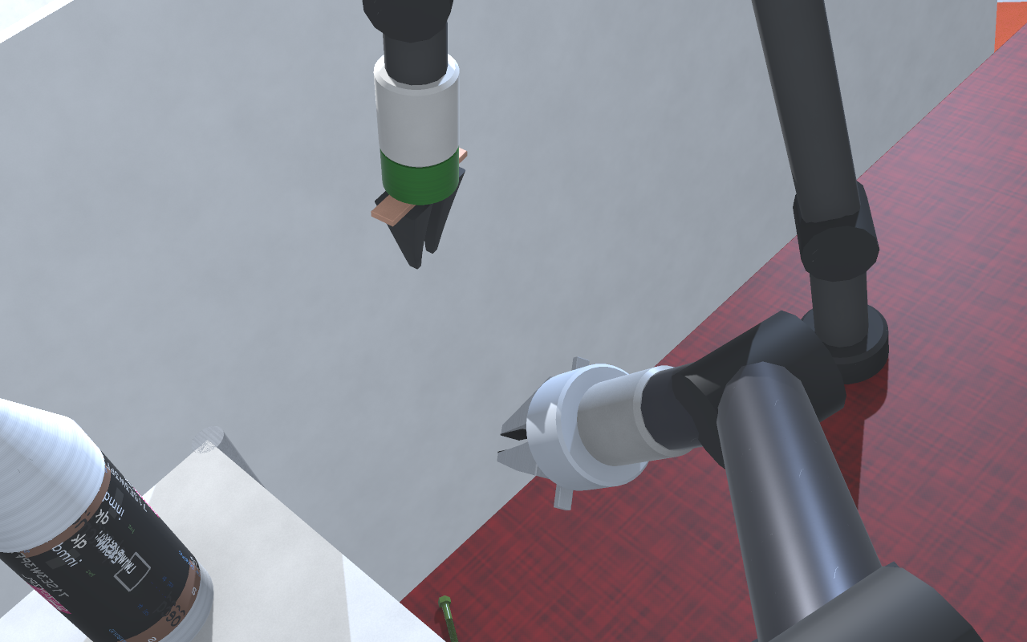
The distance separating the bolt at (448, 616) and the surface at (874, 267) is roughly 52.0 cm.
The distance separating the surface at (752, 542) and the surface at (801, 124) is roughly 44.0 cm.
The distance separating the surface at (782, 207) and the surface at (565, 349) is roughly 43.2 cm.
The distance separating the surface at (864, 360) and the surface at (857, 298) is roughly 6.1 cm.
From the lens, the surface at (857, 298) is about 87.1 cm away.
The distance from the camera to the surface at (782, 207) is 152.6 cm.
In this image, the depth of the bolt at (448, 616) is roughly 85.8 cm.
The surface at (565, 349) appears at a camera distance of 132.7 cm.
